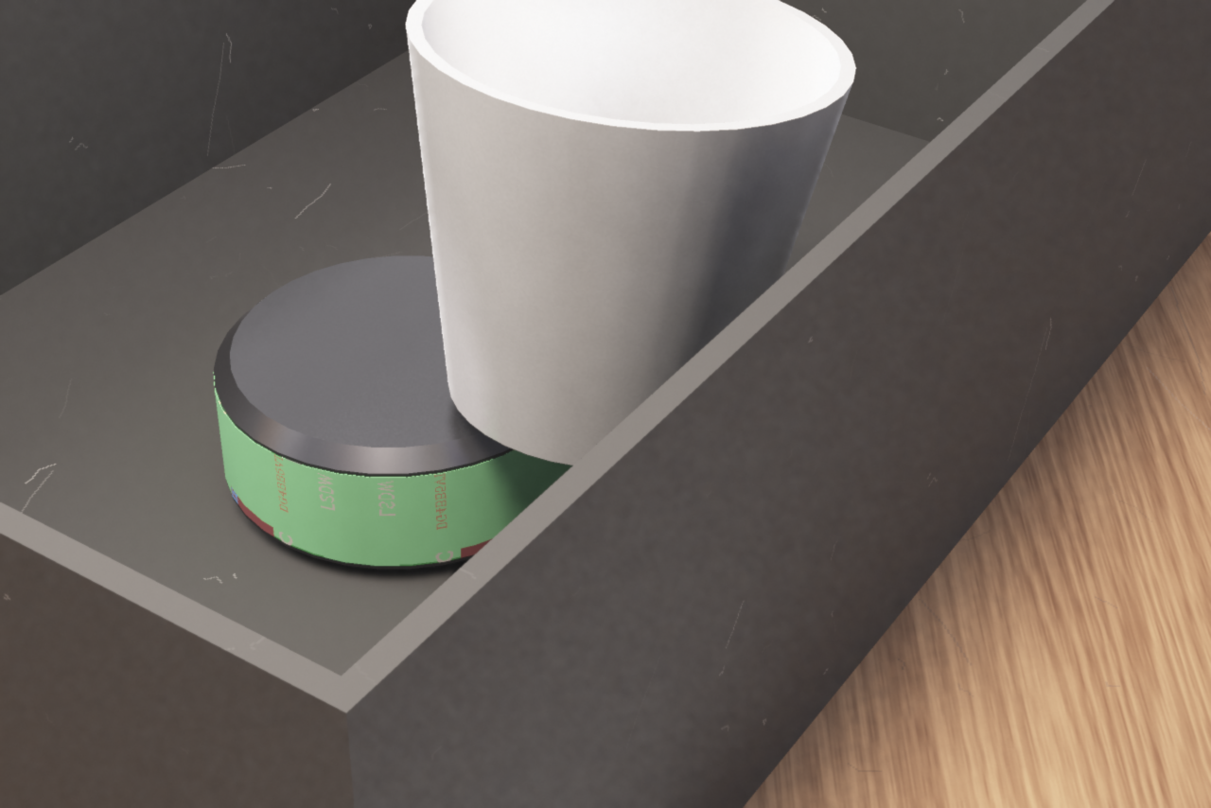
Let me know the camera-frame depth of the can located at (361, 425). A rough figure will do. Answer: roughly 0.44 m
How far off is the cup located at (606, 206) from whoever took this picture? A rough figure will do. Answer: roughly 0.38 m
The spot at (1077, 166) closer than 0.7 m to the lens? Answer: yes
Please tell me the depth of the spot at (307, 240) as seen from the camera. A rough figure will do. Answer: roughly 0.57 m
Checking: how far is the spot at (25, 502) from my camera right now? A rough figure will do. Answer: roughly 0.47 m
